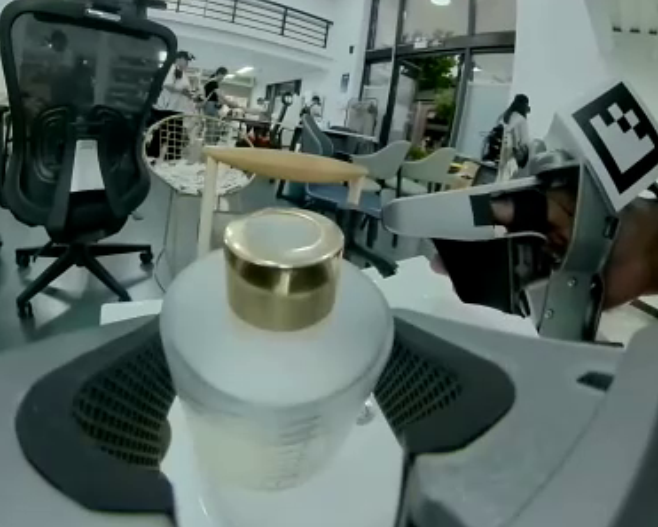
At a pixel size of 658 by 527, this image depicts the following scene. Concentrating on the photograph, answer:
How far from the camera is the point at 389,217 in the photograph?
0.193 metres

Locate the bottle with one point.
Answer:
[275, 403]

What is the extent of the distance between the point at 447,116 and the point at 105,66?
547.4 centimetres

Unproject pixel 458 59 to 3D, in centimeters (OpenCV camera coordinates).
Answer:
(263.8, -357.4, 395.0)

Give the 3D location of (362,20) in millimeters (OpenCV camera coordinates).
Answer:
(1024, -5268, 4445)

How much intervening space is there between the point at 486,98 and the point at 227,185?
16.009 ft

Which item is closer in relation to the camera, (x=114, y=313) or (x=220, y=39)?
(x=114, y=313)

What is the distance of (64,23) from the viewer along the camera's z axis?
27.2 centimetres

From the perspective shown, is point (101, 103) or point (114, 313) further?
point (101, 103)

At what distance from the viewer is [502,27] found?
3051 mm

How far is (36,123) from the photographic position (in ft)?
1.271

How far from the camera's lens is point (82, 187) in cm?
54.9

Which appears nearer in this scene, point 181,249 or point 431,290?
point 431,290

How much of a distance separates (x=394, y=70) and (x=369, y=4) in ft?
6.157

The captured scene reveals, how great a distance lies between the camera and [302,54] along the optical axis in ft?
15.925

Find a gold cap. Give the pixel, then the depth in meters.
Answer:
(284, 263), 0.054 meters

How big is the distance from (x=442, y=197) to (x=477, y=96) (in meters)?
5.317

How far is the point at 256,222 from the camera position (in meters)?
0.061

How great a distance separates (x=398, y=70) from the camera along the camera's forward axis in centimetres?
472.5
